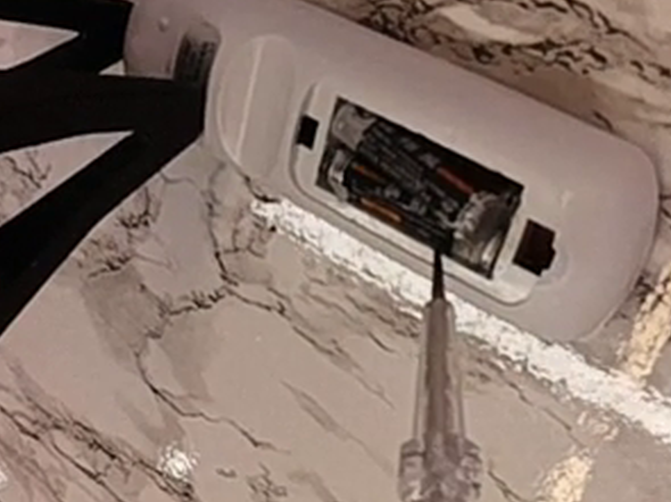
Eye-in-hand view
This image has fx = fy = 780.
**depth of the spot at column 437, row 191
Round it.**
15 cm.

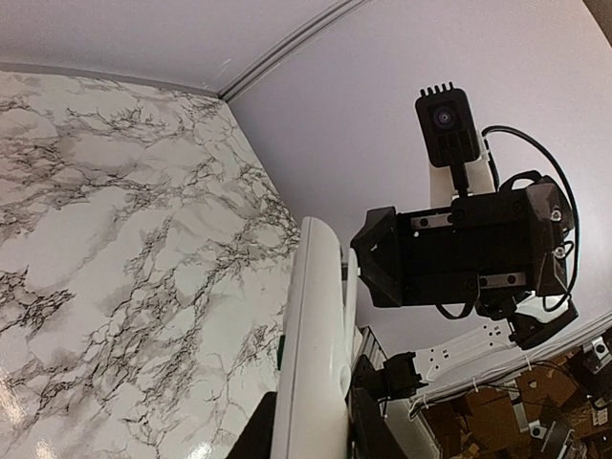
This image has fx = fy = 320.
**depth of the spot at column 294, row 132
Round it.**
77 cm.

